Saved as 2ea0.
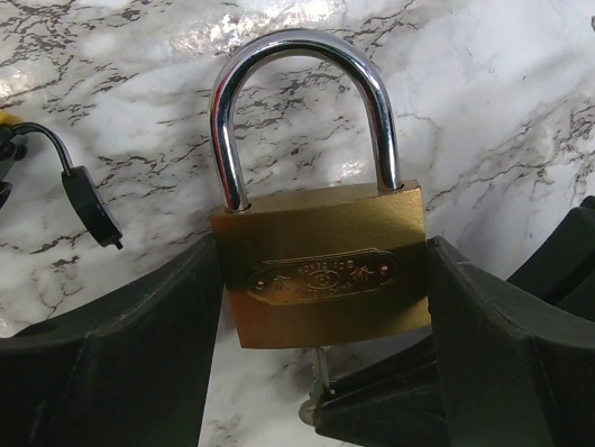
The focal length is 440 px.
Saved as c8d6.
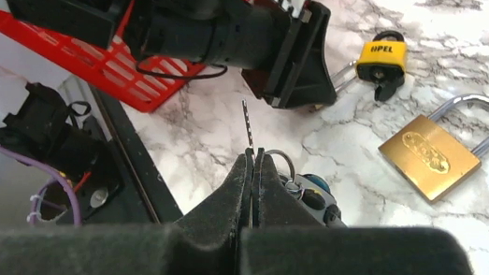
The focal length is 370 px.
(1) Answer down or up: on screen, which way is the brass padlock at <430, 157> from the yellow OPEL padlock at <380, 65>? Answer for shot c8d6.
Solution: down
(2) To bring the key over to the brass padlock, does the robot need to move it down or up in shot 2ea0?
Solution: up
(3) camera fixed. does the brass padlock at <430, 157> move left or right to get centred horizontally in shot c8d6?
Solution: left
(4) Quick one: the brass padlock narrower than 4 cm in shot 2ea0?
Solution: no
